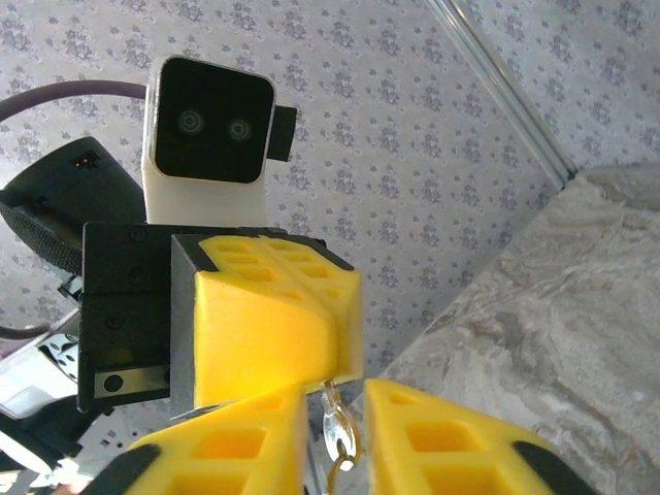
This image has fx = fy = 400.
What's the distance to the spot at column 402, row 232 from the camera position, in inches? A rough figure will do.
30 inches.
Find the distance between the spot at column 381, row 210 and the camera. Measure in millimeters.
751 millimeters.
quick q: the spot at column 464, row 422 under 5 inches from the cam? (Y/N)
Y.
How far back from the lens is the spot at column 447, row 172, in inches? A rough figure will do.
30 inches.
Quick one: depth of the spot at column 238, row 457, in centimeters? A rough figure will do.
7 centimeters.
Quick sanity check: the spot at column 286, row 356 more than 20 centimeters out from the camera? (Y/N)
N.
